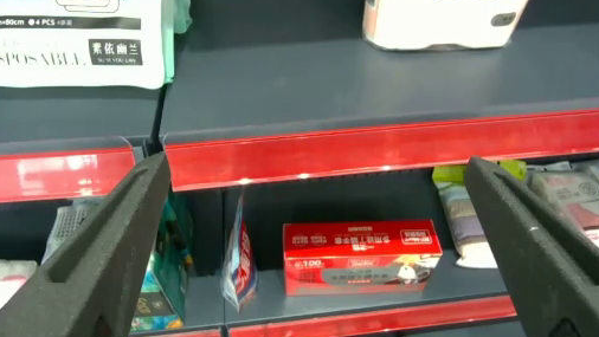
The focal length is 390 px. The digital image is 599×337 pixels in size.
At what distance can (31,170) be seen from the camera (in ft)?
1.005

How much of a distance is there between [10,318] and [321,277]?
0.568 metres

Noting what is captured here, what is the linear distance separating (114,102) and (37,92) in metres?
0.078

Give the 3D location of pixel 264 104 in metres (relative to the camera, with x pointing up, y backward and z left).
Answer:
(0.055, -0.339, 0.031)

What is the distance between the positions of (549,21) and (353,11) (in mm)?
228

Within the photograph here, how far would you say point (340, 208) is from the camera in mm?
785

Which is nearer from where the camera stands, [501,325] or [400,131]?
[400,131]

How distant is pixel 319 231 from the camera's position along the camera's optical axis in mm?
606

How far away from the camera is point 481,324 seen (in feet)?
3.268

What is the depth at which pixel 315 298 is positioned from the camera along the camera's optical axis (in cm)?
65.2

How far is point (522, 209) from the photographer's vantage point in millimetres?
103

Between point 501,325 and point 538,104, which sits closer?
point 538,104

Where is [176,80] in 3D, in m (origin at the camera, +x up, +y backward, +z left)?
(0.083, -0.368, 0.117)

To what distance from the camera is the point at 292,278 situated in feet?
2.002

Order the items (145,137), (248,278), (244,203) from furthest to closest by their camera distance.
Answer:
(244,203) → (248,278) → (145,137)

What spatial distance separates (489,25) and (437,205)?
1.525ft

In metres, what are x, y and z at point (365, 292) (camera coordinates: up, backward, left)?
(-0.212, -0.653, -0.112)

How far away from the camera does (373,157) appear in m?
0.335

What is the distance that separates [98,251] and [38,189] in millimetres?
285

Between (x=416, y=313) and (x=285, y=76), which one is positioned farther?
(x=416, y=313)

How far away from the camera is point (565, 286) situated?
82 mm

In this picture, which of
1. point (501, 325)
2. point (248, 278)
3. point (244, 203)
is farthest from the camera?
point (501, 325)

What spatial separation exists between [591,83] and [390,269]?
1.180ft
